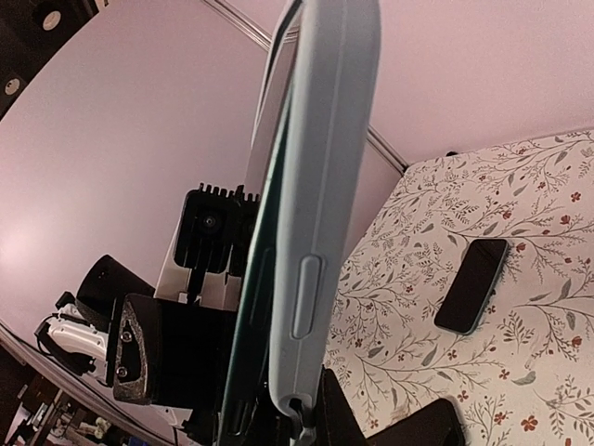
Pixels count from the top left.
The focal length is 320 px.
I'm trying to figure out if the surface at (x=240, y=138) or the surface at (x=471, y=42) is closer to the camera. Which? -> The surface at (x=471, y=42).
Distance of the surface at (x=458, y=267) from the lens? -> 43.7 cm.
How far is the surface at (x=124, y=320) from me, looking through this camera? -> 15.6 cm.
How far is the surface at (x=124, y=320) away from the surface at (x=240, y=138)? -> 63.8 cm.
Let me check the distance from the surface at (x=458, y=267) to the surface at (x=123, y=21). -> 93.7 cm.
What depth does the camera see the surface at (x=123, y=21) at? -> 62.7 cm.
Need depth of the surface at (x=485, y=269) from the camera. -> 37.5 cm.
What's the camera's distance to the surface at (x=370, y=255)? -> 68.1 cm.
